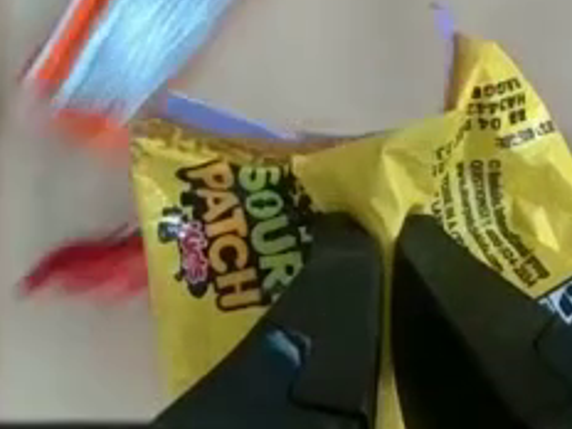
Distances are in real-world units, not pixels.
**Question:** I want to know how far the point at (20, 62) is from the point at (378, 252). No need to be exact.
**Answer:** 6 inches

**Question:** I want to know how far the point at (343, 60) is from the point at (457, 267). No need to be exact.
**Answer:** 5 inches

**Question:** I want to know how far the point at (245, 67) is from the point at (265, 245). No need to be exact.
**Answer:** 5 inches

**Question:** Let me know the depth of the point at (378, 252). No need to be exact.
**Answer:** 4 inches

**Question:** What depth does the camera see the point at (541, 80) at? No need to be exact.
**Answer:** 9 inches

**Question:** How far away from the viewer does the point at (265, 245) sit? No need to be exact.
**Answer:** 4 inches

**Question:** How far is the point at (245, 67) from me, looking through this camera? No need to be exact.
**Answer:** 9 inches

